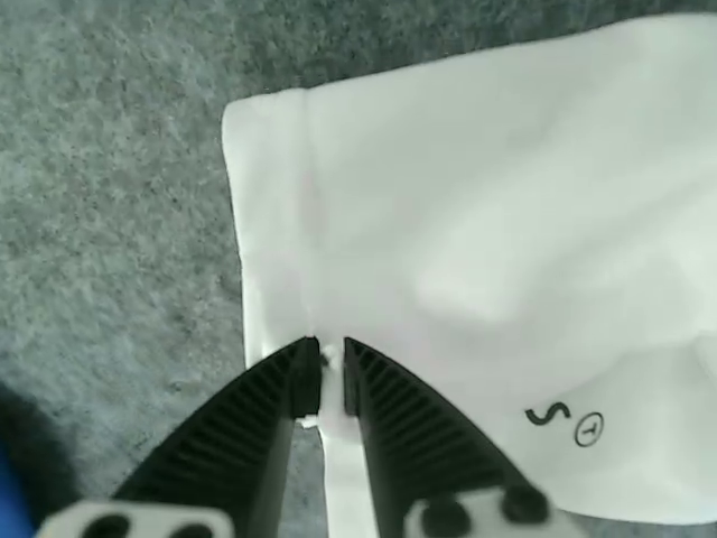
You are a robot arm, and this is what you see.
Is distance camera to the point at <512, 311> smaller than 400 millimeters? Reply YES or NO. YES.
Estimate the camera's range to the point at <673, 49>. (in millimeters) 121 millimeters or so.
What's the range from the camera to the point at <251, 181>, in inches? The camera is 5 inches from the point at <251, 181>.
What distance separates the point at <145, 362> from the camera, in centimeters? 16 centimeters, roughly.
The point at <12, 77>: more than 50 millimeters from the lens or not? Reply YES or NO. YES.
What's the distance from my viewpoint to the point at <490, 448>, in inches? Somewhere near 4 inches.
